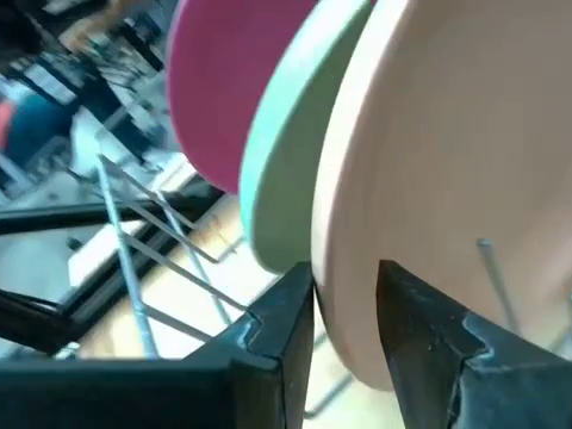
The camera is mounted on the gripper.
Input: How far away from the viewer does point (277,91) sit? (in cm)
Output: roughly 11.7 cm
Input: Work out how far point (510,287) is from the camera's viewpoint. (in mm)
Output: roughly 156 mm
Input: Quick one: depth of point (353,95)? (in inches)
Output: roughly 3.1 in
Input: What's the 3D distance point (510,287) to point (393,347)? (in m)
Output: roughly 0.096 m
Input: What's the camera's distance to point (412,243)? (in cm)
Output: roughly 11.3 cm
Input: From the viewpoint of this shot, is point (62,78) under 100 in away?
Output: yes
